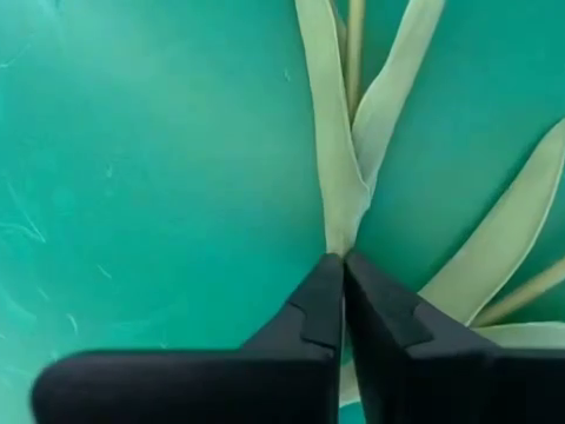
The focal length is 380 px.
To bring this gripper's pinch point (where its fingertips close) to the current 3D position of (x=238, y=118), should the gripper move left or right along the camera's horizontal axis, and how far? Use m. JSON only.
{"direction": "left", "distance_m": 0.030}

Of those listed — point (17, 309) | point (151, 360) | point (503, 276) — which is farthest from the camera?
point (17, 309)

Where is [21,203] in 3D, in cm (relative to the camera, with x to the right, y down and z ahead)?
(-8.7, -0.3, 13.0)

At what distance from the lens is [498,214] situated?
0.11 meters

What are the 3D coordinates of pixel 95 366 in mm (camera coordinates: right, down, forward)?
(-17, 14, 35)

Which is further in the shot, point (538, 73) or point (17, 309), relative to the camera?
point (17, 309)

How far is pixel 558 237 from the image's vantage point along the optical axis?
105mm

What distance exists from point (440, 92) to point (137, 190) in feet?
0.32

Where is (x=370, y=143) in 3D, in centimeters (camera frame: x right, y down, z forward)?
(2.6, -2.0, 10.9)

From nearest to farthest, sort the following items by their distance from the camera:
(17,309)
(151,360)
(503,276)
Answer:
(151,360)
(503,276)
(17,309)

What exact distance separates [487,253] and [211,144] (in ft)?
0.29

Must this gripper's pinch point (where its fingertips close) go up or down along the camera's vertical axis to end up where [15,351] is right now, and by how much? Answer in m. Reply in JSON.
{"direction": "down", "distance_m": 0.029}

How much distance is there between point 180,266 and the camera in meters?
0.12

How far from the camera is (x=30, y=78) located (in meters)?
0.13

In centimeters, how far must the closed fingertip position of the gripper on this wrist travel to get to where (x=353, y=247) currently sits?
1.0

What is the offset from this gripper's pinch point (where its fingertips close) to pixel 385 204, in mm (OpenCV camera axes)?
(15, -20, 3)

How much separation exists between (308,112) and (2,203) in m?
0.11

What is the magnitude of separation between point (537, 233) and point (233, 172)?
0.09 meters

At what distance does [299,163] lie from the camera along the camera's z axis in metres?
0.12

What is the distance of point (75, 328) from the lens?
12.8cm

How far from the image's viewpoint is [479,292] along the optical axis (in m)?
0.10

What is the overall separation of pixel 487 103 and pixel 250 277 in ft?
0.29

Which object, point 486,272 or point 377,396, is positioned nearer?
point 377,396

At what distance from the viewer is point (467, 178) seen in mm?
110

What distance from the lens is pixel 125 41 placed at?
128mm

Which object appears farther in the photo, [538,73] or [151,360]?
[538,73]
